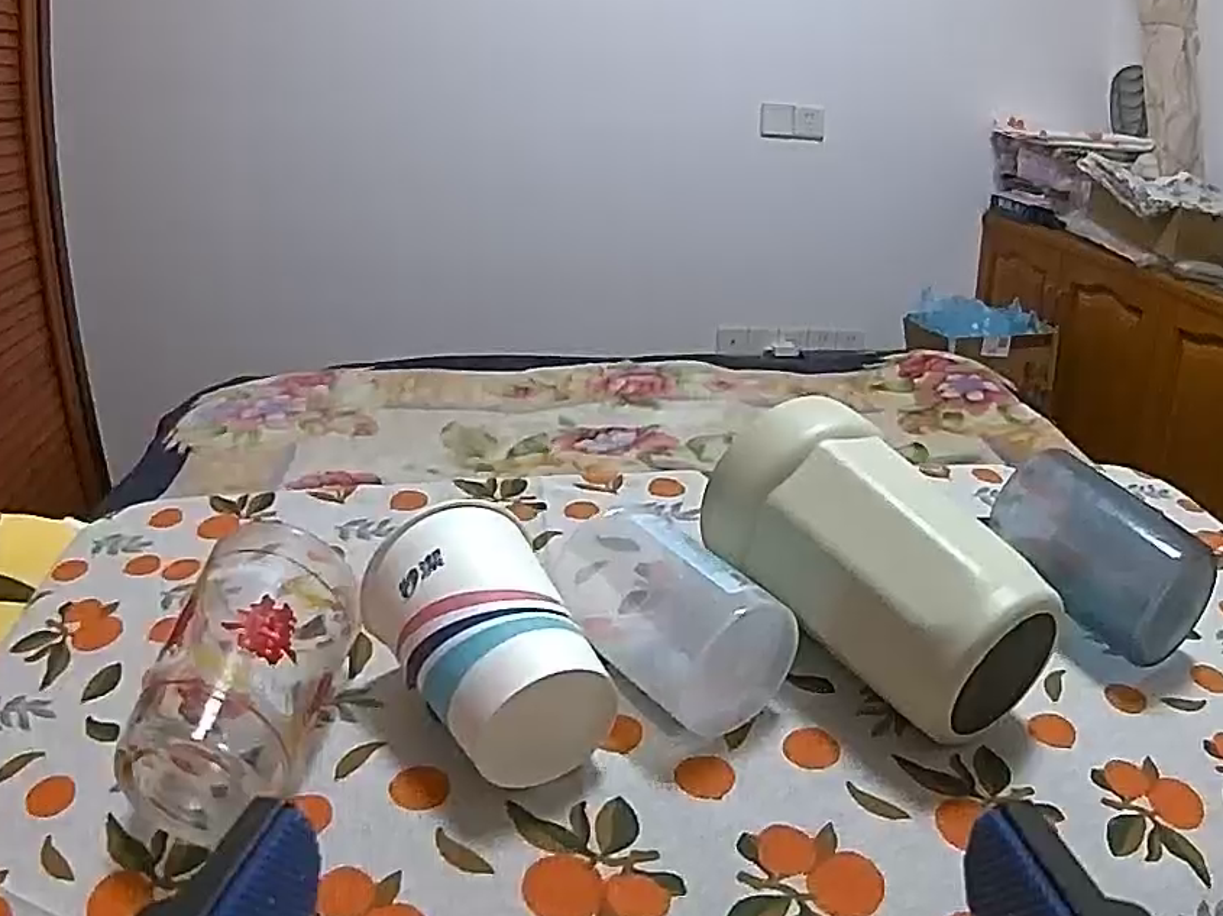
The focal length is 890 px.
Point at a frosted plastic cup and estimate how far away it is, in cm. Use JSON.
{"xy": [676, 634], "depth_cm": 29.9}
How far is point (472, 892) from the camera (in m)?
0.247
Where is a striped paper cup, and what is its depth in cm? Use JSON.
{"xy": [488, 641], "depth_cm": 27.0}
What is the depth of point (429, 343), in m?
2.165
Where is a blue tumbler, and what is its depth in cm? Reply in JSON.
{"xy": [1103, 554], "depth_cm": 35.2}
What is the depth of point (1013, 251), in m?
2.142
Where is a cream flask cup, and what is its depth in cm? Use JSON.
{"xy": [879, 569], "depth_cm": 30.1}
